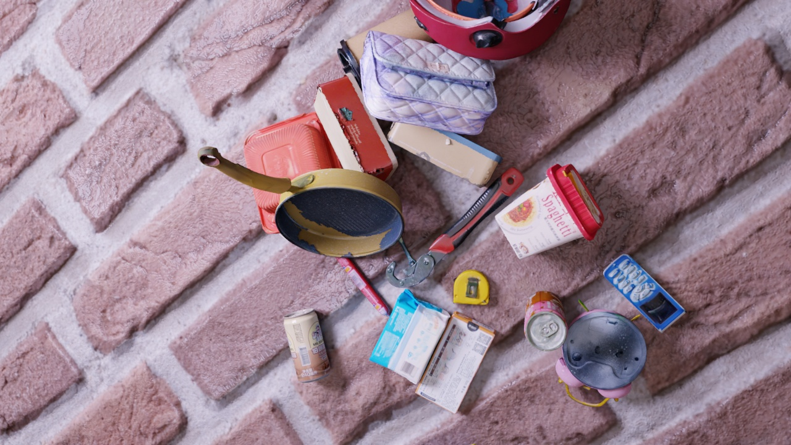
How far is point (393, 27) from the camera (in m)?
0.838
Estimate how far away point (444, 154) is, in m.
0.840
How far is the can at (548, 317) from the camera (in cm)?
82.7
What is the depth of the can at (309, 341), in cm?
97.0
